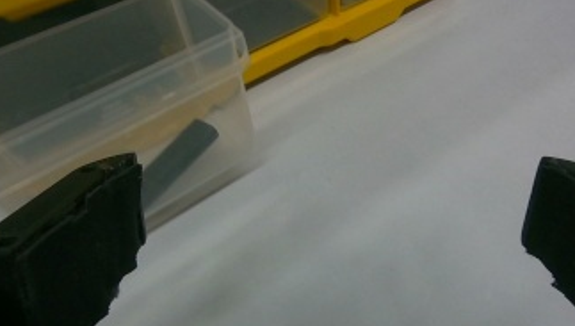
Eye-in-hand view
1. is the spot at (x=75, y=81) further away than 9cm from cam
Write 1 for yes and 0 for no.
1
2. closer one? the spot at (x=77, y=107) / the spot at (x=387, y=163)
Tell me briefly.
The spot at (x=77, y=107), by the look of it.
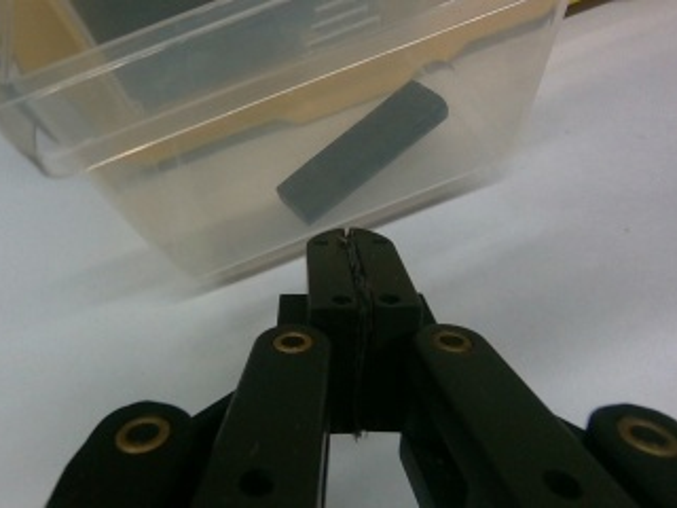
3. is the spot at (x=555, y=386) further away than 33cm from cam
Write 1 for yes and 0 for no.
0
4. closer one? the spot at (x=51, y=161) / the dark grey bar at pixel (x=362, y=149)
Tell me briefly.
The spot at (x=51, y=161), by the look of it.
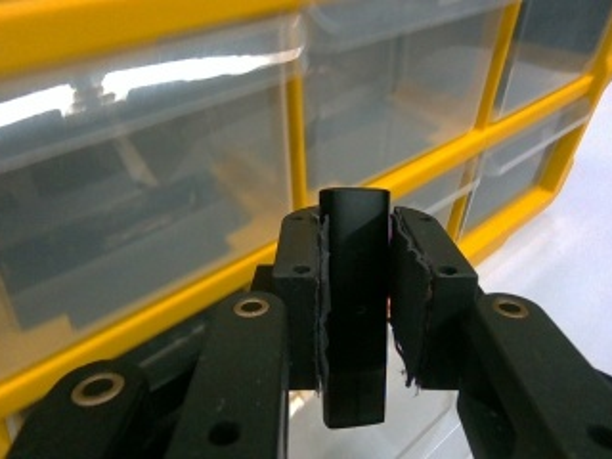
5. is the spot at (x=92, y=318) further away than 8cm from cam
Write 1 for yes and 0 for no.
1
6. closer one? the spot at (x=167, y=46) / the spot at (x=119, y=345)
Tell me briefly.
The spot at (x=167, y=46), by the look of it.
